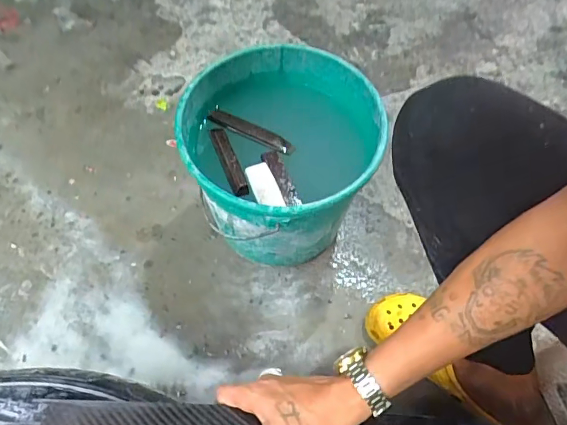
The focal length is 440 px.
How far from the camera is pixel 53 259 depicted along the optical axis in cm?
74.8

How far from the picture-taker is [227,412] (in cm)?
41.2

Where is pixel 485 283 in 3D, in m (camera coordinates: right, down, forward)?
(0.162, 0.057, 0.354)

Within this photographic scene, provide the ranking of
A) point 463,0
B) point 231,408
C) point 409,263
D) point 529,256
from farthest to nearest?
point 463,0 → point 409,263 → point 231,408 → point 529,256

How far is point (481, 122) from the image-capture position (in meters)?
0.38

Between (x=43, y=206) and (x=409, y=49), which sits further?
(x=409, y=49)

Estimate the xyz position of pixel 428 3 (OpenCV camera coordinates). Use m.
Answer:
(0.389, -0.562, 1.183)

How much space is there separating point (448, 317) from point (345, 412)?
0.12 m

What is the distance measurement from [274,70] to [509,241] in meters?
0.45

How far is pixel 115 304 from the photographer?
0.72 m

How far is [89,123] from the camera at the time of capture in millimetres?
874

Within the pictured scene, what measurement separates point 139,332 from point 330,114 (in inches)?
18.16

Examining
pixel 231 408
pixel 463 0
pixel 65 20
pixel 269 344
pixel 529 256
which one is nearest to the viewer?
pixel 529 256

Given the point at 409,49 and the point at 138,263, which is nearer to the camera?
the point at 138,263

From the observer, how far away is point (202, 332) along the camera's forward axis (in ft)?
2.30

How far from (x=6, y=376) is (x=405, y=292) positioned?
1.863ft

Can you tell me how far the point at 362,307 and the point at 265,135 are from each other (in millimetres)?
324

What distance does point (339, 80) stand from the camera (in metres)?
0.64

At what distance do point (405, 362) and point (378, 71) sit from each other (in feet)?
2.59

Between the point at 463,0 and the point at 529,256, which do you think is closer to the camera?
the point at 529,256

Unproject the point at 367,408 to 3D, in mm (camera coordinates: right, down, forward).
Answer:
(70, 164, 369)

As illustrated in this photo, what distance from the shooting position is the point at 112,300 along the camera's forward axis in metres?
0.72

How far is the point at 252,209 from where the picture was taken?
1.728 ft
